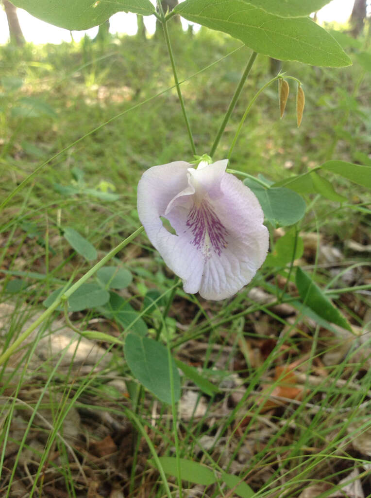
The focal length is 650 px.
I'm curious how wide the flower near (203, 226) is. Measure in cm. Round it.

That'd be about 4 cm.

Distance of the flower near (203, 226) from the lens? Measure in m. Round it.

Close to 0.23 m.

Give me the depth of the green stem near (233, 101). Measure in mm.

Estimated at 240 mm.

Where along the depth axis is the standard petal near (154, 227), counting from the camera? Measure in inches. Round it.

Estimated at 8 in.

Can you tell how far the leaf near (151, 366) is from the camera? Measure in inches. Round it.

It's about 10 in away.

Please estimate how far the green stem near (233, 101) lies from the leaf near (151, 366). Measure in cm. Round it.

About 11 cm apart.

